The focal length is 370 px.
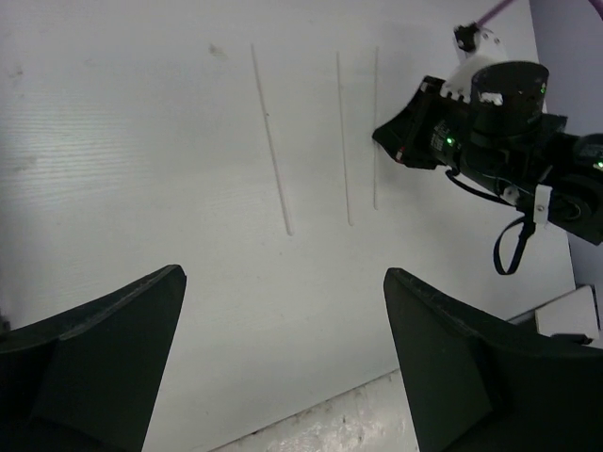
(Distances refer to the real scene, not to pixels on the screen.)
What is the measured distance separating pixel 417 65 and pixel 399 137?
0.172 m

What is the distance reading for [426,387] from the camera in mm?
104

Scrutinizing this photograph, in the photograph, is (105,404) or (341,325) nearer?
(105,404)

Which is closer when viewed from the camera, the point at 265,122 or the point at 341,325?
the point at 265,122

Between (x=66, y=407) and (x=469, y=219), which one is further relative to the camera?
(x=469, y=219)

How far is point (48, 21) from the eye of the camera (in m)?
0.349

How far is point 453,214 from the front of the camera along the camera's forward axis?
1.852 feet

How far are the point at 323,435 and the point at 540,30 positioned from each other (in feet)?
2.689

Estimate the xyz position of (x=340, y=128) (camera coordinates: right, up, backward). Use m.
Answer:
(0.056, 0.136, -0.484)

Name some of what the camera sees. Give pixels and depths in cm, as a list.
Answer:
- paler ledge (358, 418): 47.3 cm

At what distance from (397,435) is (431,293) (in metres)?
0.475

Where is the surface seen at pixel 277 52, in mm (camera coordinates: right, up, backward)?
(-25, 221, -451)

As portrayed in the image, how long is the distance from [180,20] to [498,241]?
0.556 metres

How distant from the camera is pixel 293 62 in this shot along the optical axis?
460 millimetres

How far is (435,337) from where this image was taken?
97mm

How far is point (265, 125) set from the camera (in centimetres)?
43.9

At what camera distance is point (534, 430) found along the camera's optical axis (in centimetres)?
6.1

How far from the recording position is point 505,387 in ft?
0.211
